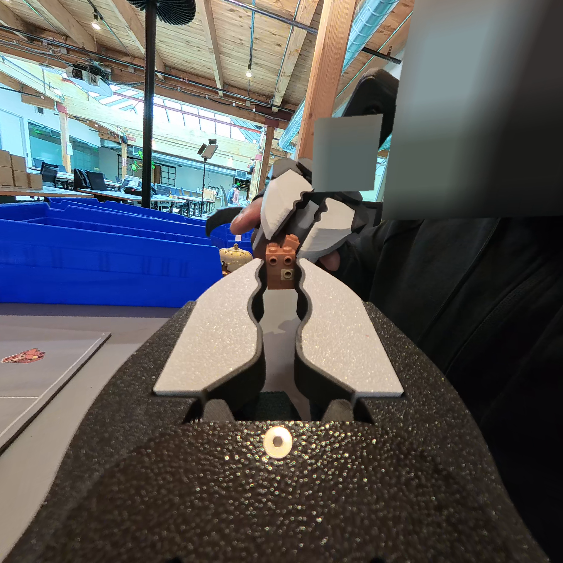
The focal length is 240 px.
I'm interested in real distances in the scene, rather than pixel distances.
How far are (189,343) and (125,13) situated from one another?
5.64 metres

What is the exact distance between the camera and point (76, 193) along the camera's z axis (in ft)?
8.66

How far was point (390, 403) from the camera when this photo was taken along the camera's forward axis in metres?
0.06

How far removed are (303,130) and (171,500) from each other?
197.1 centimetres

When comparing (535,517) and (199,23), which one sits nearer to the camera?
(535,517)

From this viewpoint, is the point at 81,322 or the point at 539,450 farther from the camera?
the point at 81,322

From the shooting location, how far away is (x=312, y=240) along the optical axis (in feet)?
0.47

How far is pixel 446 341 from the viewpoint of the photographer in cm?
23.5

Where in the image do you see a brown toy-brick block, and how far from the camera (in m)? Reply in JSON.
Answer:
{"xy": [280, 271], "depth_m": 0.134}

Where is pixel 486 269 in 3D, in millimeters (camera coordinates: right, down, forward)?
(193, -12, 223)

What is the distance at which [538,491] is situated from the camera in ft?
0.50

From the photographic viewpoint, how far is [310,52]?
3.64 m

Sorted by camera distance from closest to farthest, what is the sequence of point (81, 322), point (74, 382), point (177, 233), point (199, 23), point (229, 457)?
1. point (229, 457)
2. point (74, 382)
3. point (81, 322)
4. point (177, 233)
5. point (199, 23)

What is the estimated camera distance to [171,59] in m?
4.58

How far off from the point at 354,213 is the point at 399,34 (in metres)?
4.25

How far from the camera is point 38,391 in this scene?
0.18m

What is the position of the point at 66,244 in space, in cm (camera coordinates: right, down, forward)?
(-25.0, -4.3, 27.5)

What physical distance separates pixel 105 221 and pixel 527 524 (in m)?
0.64
